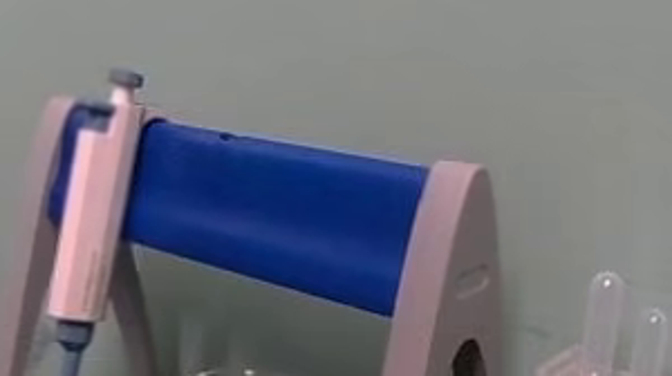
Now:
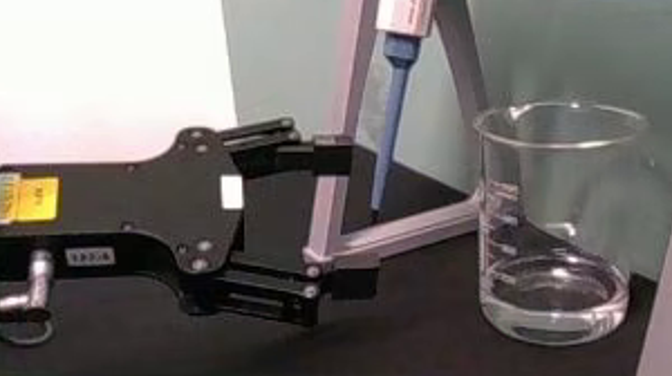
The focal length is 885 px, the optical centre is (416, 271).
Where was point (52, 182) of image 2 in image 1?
out of view
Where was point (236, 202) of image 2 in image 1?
out of view
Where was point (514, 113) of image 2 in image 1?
out of view
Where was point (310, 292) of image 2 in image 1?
out of view
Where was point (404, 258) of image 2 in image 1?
out of view
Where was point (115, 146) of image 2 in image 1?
out of view
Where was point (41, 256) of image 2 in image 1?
out of view
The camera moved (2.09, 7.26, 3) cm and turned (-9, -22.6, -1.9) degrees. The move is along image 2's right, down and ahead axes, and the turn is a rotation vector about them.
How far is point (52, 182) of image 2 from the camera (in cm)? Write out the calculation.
Same point in image 1: out of view, so can't triangulate
Depth by eye ≈ 34.7 cm
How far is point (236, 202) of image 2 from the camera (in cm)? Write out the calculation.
Same point in image 1: out of view, so can't triangulate
Depth by eye ≈ 35.1 cm
